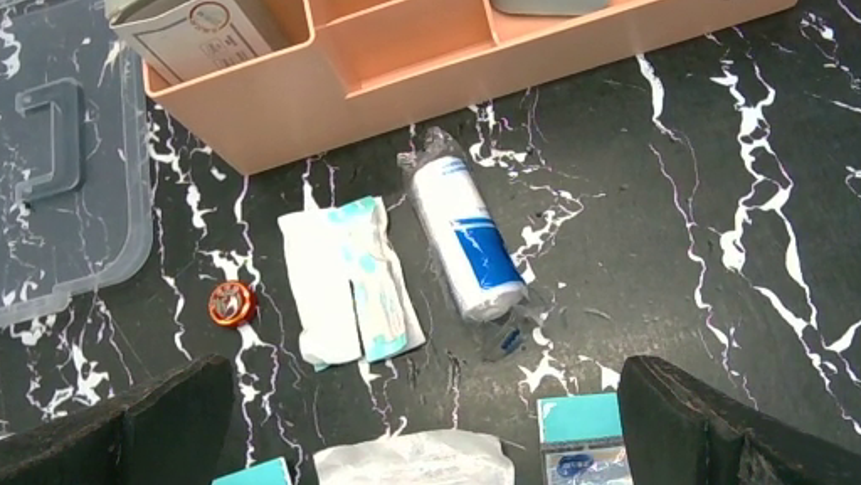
For the bandage roll at (x=486, y=285), the width is 3.2 centimetres.
The segment joining the bandage roll at (x=486, y=285) and the lid at (x=34, y=152) has a length of 31.7 centimetres.
The bandage roll at (x=486, y=285) appears at a camera distance of 31.0 centimetres.
The lid at (x=34, y=152) is at a depth of 41.9 centimetres.
